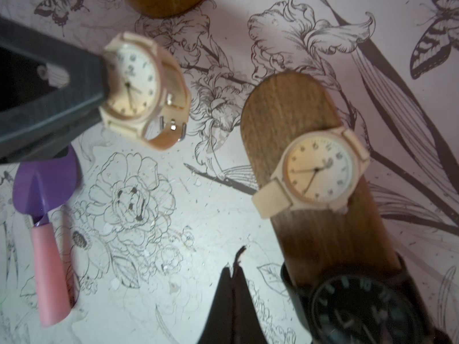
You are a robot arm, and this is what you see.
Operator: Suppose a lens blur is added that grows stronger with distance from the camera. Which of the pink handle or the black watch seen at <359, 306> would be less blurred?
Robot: The black watch
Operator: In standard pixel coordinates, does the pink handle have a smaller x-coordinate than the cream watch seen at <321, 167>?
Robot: Yes
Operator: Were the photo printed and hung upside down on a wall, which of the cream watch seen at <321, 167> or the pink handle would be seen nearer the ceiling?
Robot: The pink handle
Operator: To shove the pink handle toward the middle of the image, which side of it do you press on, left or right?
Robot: Left
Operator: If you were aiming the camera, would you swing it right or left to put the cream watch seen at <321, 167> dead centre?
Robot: Right
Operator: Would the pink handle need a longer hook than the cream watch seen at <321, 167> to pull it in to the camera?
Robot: Yes
